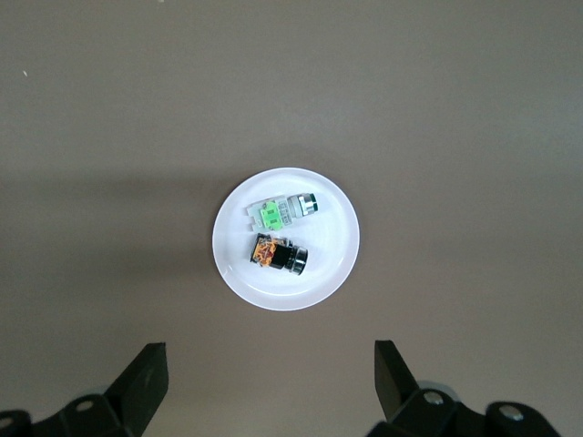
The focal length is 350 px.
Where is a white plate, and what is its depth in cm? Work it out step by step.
Location: (326, 232)
Endpoints: (212, 238), (359, 238)
Apparent size = 359 - 212 = 147 px
Actual size ~ 18.5 cm
Distance = focal length * actual size / apparent size = 350 * 18.5 / 147 = 44.0 cm
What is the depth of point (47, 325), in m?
0.433
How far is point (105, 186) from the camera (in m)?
0.411
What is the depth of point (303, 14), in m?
0.404
